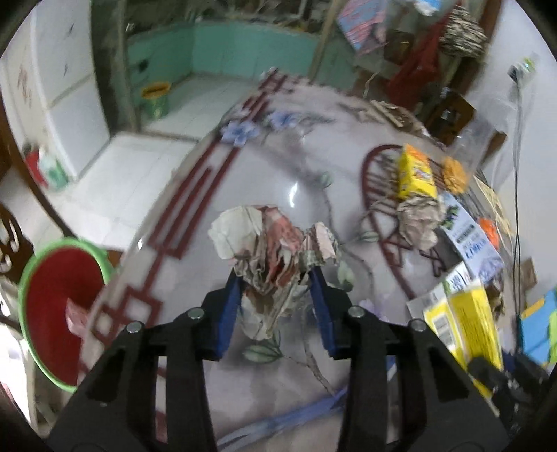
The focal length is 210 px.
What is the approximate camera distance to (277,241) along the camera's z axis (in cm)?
10.2

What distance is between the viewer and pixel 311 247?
12.1 centimetres

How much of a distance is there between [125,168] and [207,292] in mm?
1409

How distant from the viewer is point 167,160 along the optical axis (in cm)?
123.3

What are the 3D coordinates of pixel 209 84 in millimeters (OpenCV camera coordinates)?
(-765, -1509, 1982)

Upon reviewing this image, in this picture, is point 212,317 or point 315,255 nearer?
point 212,317

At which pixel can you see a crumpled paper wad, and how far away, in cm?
(275, 250), 9.8 cm

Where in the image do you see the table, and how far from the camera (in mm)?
[285,167], 278 mm

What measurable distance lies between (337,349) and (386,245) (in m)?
0.210

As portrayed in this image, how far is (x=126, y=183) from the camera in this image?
3.533ft

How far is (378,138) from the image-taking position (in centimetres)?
40.0

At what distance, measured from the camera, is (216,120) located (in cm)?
156.7

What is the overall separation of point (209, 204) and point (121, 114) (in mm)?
1709

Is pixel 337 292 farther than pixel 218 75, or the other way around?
pixel 218 75

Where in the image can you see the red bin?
[52,309]

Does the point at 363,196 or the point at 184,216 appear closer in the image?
the point at 184,216

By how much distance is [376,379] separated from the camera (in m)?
0.043

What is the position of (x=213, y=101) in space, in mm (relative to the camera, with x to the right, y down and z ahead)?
(-612, -1119, 1759)

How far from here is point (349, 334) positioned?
0.069 metres

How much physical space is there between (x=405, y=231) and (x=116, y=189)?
55.78 inches
